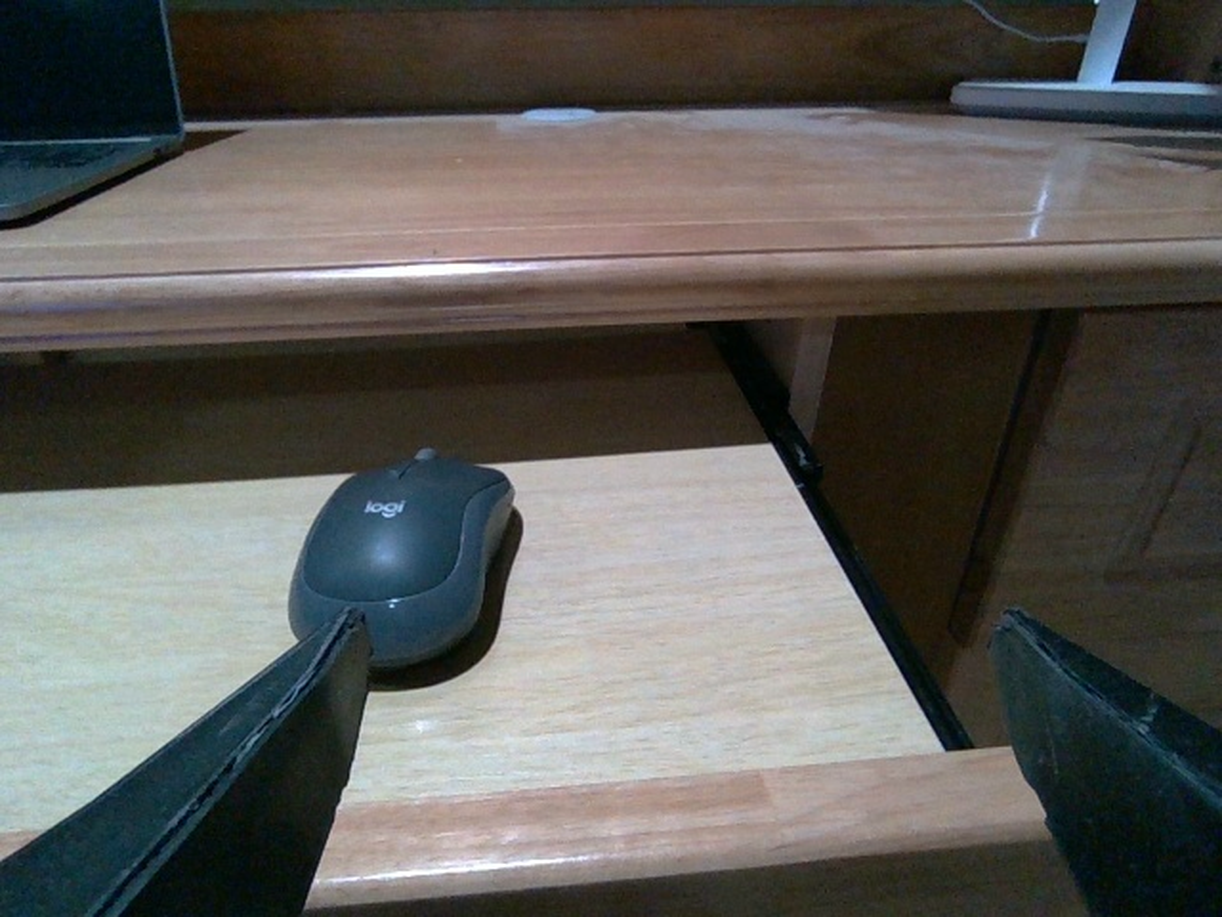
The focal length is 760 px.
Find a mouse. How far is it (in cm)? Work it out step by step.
Position in the image: (405, 554)
Opposite edges: (311, 527), (483, 585)
Size in the image = √((483 - 311)² + (585 - 527)²) = 182 px
True size ≈ 5.2 cm
Depth = focal length × true size / size in the image = 760 × 5.2 / 182 = 21.7 cm
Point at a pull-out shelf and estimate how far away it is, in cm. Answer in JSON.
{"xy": [650, 575], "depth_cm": 24.7}
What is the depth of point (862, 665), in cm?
21.3
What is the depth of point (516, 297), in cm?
26.9
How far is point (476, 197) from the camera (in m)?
0.362
